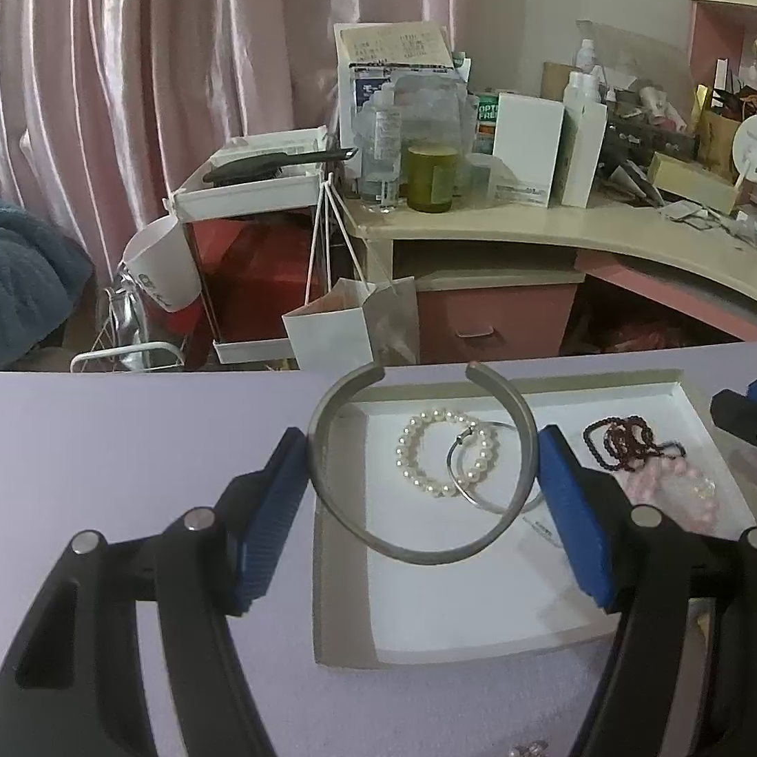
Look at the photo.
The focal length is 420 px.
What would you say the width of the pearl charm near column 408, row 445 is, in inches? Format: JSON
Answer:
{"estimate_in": 2.6}
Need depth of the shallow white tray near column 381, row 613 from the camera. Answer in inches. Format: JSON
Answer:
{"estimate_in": 7.6}
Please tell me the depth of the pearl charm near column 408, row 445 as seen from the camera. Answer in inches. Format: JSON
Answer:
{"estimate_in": 11.1}
